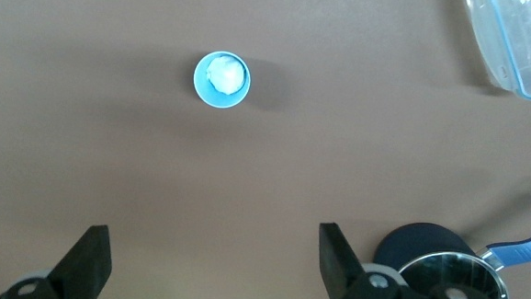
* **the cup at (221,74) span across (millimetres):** 86
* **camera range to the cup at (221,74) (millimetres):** 566
